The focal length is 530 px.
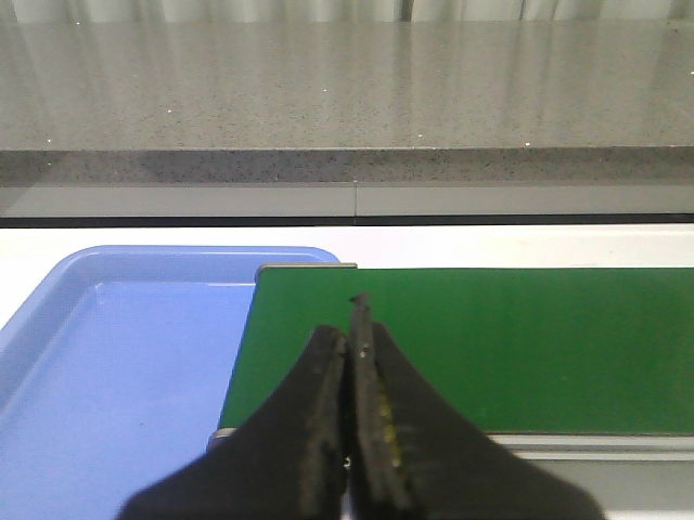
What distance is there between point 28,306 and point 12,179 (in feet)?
0.656

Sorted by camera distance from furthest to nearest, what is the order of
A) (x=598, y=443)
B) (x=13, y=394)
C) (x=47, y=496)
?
(x=13, y=394), (x=47, y=496), (x=598, y=443)

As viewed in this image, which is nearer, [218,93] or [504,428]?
[504,428]

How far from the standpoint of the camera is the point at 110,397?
0.397m

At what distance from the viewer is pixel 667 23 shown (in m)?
1.017

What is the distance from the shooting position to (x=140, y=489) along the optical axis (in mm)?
334

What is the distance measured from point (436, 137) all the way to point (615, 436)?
35.4 cm

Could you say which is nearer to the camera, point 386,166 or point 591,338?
point 591,338

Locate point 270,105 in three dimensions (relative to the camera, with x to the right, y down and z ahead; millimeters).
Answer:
(-95, -161, 657)

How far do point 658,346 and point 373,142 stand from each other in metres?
0.324

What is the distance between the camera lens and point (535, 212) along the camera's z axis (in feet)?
1.911

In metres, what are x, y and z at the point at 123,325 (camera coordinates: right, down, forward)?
(-0.194, 0.077, 0.462)

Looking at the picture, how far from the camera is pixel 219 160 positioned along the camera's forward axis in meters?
0.554

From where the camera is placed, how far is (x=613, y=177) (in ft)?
1.812

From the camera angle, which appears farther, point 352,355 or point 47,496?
point 47,496

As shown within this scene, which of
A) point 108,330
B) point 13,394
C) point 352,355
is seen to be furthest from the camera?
point 108,330

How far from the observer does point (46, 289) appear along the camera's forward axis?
45.6 cm

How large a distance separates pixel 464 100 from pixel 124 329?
47.0 centimetres

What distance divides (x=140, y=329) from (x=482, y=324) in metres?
0.285

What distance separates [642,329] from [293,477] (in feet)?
1.157

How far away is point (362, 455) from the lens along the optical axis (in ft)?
0.265

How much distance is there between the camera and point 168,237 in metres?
0.576

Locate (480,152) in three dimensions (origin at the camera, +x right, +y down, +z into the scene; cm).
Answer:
(13.5, -8.5, 54.2)
